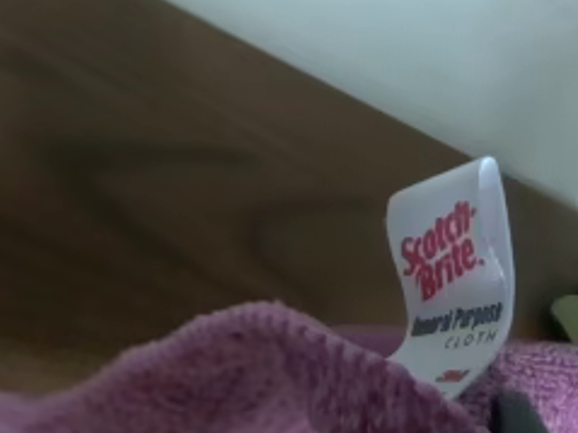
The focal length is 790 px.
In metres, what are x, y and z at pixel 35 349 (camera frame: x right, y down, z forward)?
(-0.096, 0.051, 0.342)

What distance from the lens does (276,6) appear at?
0.45 meters

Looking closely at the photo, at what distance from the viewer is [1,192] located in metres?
0.35

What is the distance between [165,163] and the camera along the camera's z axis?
0.40 meters

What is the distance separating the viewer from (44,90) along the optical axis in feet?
1.22

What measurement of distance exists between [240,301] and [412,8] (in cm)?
19.2

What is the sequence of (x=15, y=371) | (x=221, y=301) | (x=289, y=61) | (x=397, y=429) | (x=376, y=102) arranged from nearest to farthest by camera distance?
(x=397, y=429)
(x=15, y=371)
(x=221, y=301)
(x=289, y=61)
(x=376, y=102)

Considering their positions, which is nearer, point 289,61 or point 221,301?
point 221,301

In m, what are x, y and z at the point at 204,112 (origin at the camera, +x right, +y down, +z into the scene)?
(-0.041, -0.054, 0.420)

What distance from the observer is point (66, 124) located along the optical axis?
1.225 feet

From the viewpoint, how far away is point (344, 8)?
0.45 meters

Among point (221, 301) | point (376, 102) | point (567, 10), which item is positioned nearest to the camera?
point (221, 301)

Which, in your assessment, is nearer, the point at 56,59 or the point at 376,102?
the point at 56,59

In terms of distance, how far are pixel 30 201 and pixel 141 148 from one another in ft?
0.19

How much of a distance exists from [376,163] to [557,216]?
19.4cm

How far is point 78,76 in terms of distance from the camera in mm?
384

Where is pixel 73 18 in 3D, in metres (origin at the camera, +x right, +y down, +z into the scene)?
(-0.098, -0.093, 0.390)

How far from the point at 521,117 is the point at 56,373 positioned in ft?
1.12

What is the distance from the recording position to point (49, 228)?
1.172ft

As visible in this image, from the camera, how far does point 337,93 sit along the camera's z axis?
0.48 metres

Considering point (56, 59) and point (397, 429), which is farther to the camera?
point (56, 59)

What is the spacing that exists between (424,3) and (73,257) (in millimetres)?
233

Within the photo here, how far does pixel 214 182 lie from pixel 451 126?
0.20 meters
